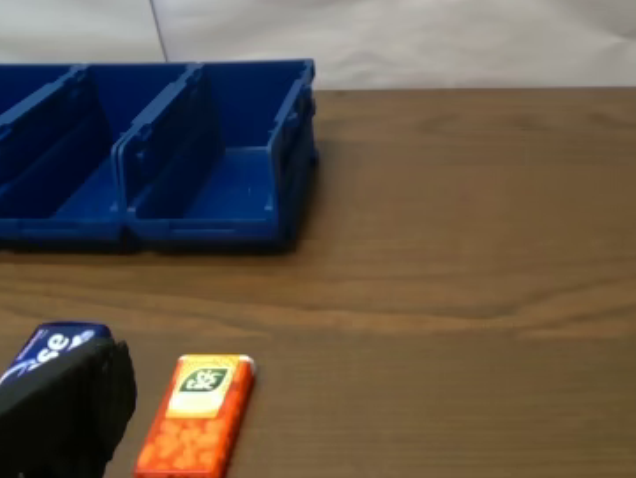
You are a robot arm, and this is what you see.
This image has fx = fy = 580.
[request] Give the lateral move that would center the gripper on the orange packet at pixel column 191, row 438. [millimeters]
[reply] 97 millimeters left to line up with the orange packet at pixel column 191, row 438.
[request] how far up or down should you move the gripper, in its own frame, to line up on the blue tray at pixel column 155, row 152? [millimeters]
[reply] The up/down move of the end effector in its own frame that lines it up with the blue tray at pixel column 155, row 152 is 101 millimeters down.
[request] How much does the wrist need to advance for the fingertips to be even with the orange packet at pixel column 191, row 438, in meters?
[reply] The orange packet at pixel column 191, row 438: 0.093 meters.
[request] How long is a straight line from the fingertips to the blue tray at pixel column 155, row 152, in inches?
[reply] About 13.3 inches from the blue tray at pixel column 155, row 152.
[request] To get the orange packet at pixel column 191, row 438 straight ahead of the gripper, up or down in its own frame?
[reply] In gripper coordinates, pointing straight at the orange packet at pixel column 191, row 438 requires the gripper to move down.
